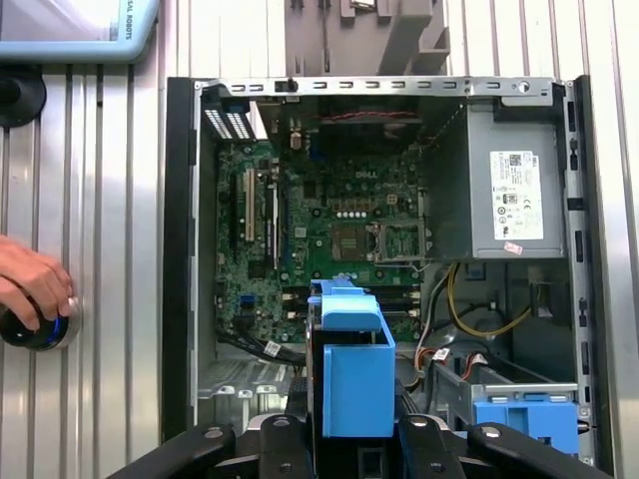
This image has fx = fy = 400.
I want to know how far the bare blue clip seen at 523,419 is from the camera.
Roughly 12.6 inches.
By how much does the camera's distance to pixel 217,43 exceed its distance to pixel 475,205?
Pixel 217,43 is 6.9 inches farther back.
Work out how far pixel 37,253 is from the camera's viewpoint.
About 18.7 inches from the camera.
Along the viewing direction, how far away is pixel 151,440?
Maybe 18.8 inches.
